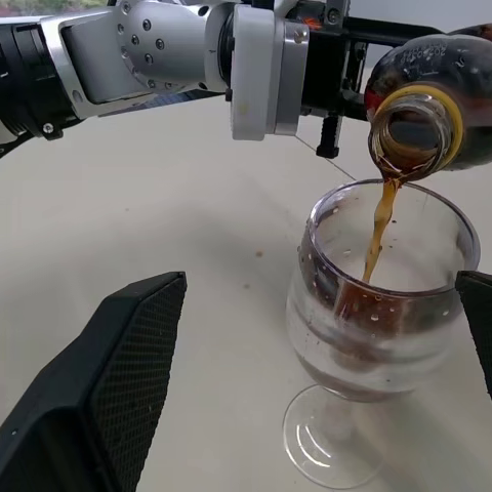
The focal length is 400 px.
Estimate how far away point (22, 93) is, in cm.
21.8
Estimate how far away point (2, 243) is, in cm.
36.7
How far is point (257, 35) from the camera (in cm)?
16.3
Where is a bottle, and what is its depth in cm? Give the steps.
Location: (452, 97)
Endpoints: (442, 35), (472, 165)
Size in pixels = √((472 - 442)² + (165 - 35)²) = 133 px
Physical size ≈ 4.6 cm
Distance from the camera = focal length × physical size / size in pixels = 400 × 4.6 / 133 = 13.8 cm
